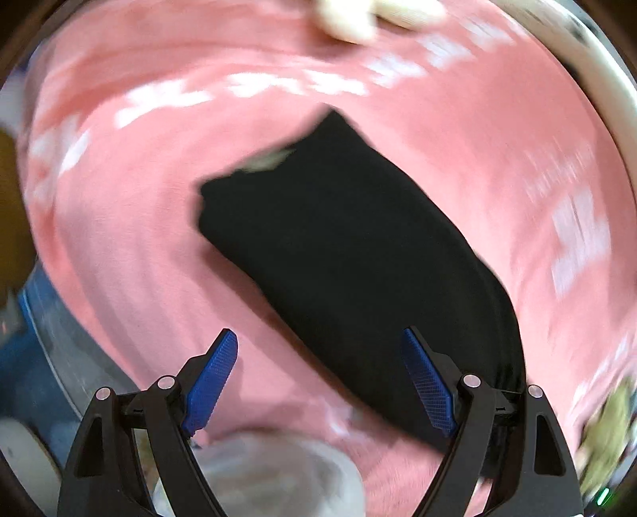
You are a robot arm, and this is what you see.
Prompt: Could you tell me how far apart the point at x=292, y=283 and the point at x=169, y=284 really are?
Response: About 84 millimetres apart.

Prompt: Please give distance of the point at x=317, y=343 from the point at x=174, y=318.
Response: I'd say 96 millimetres.

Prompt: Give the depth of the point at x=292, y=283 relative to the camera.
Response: 148 millimetres.

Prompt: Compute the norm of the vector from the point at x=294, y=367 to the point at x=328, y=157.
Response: About 162 millimetres, straight-line.

